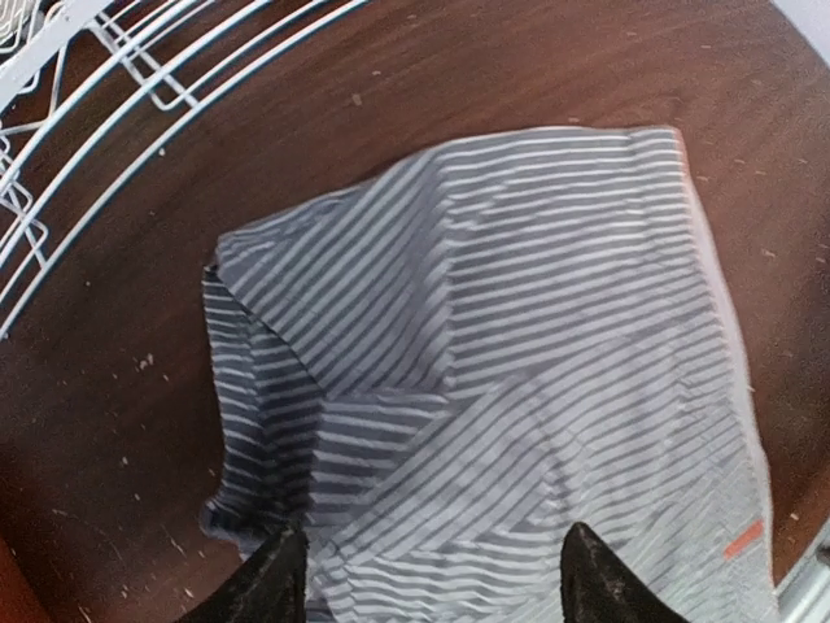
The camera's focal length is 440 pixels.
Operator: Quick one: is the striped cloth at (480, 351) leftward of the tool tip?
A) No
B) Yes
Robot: A)
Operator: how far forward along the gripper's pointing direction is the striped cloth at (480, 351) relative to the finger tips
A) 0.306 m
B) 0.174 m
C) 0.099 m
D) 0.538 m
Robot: C)
